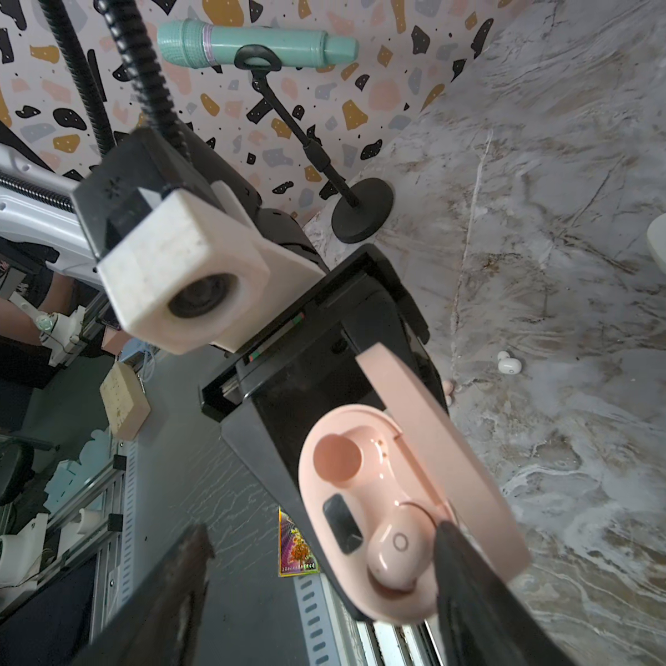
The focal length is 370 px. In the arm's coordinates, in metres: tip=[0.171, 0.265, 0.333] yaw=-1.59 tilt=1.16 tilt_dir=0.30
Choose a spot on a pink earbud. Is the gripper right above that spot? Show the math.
Pink earbud: pixel (402, 544)
Spot straight below the gripper: (359, 548)
Gap right in the image ≈ 0.014 m
Gap up in the image ≈ 0.000 m
Image right, in the arm's axes = (cos(yaw), sin(yaw)) = (cos(-1.59), sin(-1.59)) = (-0.019, -1.000)
Image up, in the arm's axes = (-sin(yaw), cos(yaw)) = (1.000, -0.019)
Move = gap right × image right + gap up × image up = 0.014 × (-0.019, -1.000) + 0.000 × (1.000, -0.019) = (0.000, -0.014) m
New position = tip + move = (0.171, 0.265) + (0.000, -0.014) = (0.171, 0.251) m
Length of the move = √(0.000² + (-0.014)²) = 0.014 m
Lined up (within 0.02 m)? 0.014 < 0.02, so yes
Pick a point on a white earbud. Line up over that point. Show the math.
White earbud: pixel (509, 366)
Spot straight below the gripper: (359, 548)
Gap right in the image ≈ 0.026 m
Gap up in the image ≈ 0.170 m
Image right, in the arm's axes = (cos(yaw), sin(yaw)) = (cos(-1.59), sin(-1.59)) = (-0.019, -1.000)
Image up, in the arm's axes = (-sin(yaw), cos(yaw)) = (1.000, -0.019)
Move = gap right × image right + gap up × image up = 0.026 × (-0.019, -1.000) + 0.170 × (1.000, -0.019) = (0.170, -0.029) m
New position = tip + move = (0.171, 0.265) + (0.170, -0.029) = (0.341, 0.236) m
Length of the move = √(0.170² + (-0.029)²) = 0.172 m
Already lined up (within 0.02 m)? 0.172 ≥ 0.02, so no
